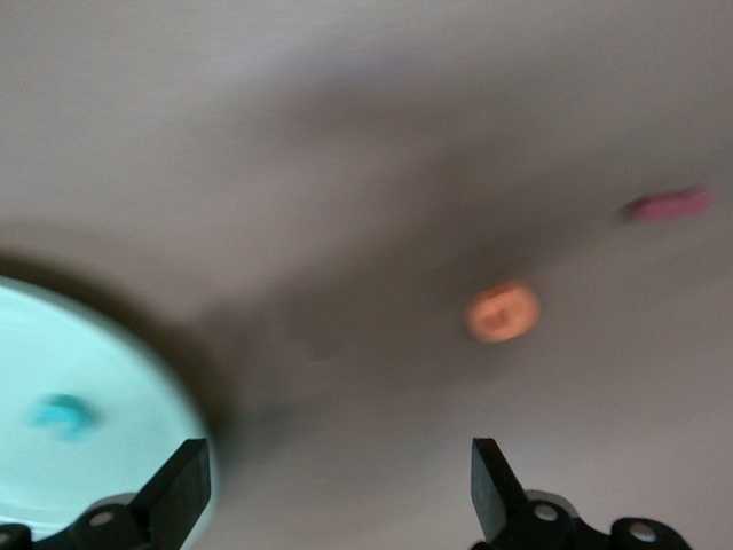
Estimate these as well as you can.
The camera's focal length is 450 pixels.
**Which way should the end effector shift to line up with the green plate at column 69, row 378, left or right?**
left

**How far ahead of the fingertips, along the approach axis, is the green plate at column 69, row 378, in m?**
around 0.049 m

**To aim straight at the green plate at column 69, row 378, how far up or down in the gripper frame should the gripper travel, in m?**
0.010 m up

